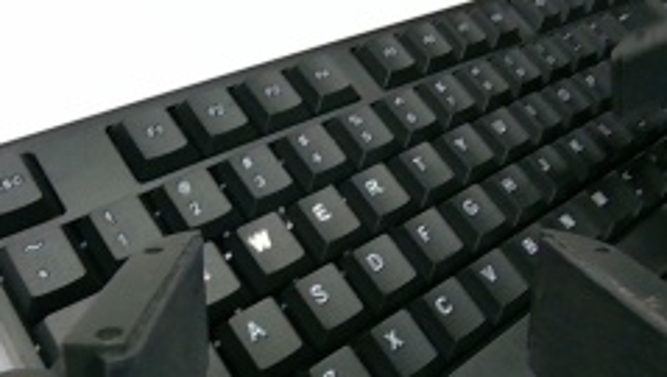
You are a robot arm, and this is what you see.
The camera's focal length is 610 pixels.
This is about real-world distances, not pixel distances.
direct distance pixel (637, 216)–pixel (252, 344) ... 5.6 in.
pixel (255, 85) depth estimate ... 6.9 in.
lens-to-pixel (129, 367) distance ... 2.6 in.
